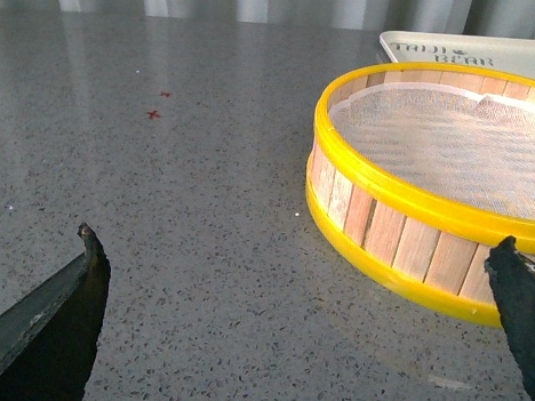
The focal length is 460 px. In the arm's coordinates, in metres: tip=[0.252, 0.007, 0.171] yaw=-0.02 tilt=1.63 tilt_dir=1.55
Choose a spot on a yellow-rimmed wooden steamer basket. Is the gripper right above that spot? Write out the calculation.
Yellow-rimmed wooden steamer basket: at (421, 241)
Where the gripper would land: below the picture
Gap right in the picture ≈ 0.080 m
Gap up in the picture ≈ 0.110 m
Picture right, in the arm's axes = (cos(yaw), sin(yaw)) = (cos(-0.02), sin(-0.02)) = (1.000, -0.020)
Picture up, in the arm's axes = (-sin(yaw), cos(yaw)) = (0.020, 1.000)
Move = gap right × picture right + gap up × picture up = 0.080 × (1.000, -0.020) + 0.110 × (0.020, 1.000) = (0.082, 0.108) m
Goal = tip + move = (0.252, 0.007) + (0.082, 0.108) = (0.334, 0.115) m
Length of the move = √(0.082² + 0.108²) = 0.136 m
Lined up (within 0.02 m)? 0.136 ≥ 0.02, so no
